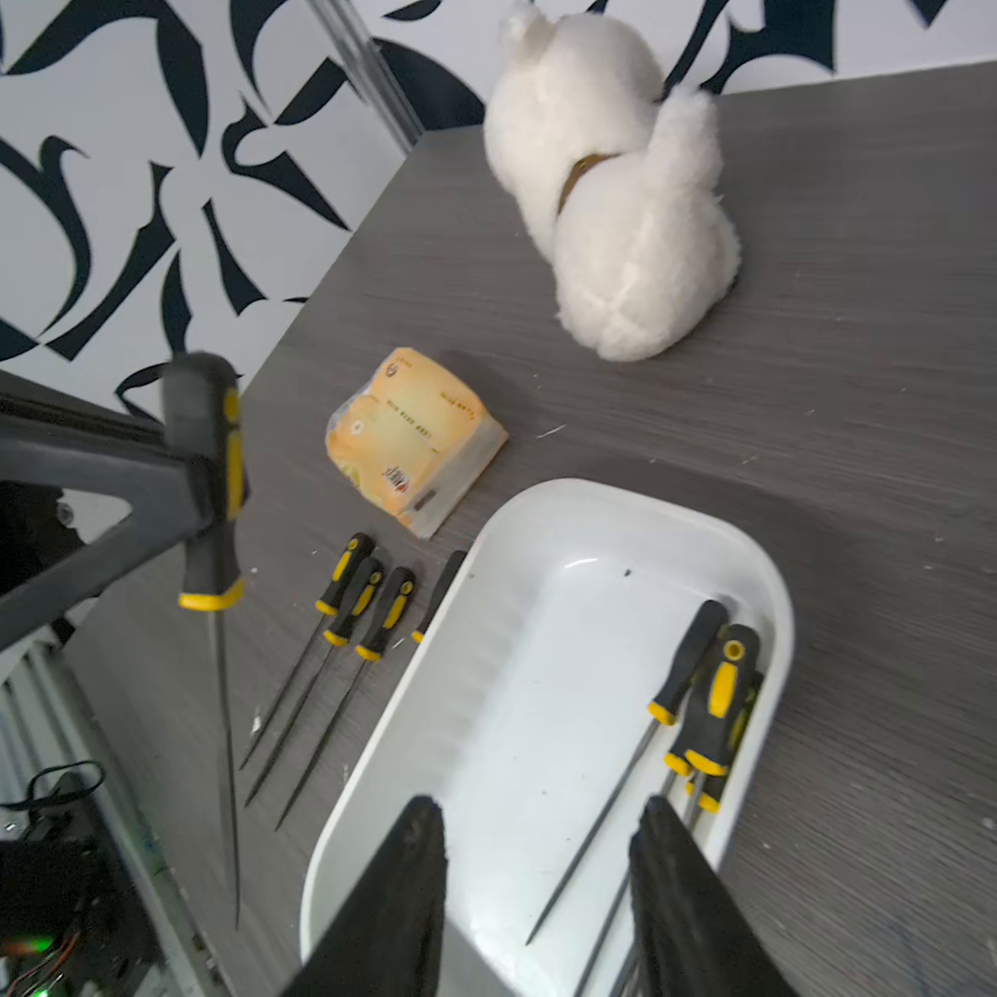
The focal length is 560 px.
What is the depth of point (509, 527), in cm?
30.0
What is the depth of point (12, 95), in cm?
49.3
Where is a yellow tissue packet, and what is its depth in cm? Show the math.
Position in the image: (413, 437)
Endpoints: (365, 498), (460, 379)
Size in pixels = √((460 - 365)² + (498 - 379)²) = 152 px
True size ≈ 10.4 cm
Distance from the camera = focal length × true size / size in pixels = 560 × 10.4 / 152 = 38.3 cm
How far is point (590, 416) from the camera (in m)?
0.393
